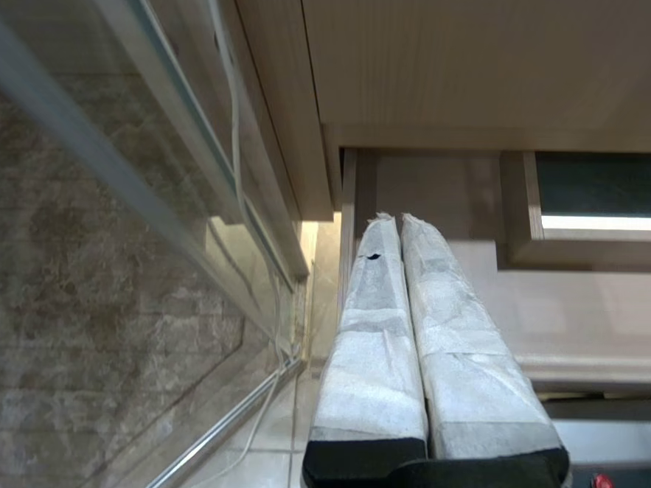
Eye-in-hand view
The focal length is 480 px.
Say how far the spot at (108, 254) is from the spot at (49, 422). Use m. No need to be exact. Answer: ~0.31 m.
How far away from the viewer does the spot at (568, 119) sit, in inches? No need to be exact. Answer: ~19 in.
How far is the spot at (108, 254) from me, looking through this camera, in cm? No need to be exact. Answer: ~93 cm.
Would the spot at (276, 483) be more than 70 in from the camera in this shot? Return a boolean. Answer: False
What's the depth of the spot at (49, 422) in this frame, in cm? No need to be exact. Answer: ~82 cm.
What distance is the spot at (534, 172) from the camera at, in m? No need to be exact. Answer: ~0.58 m.
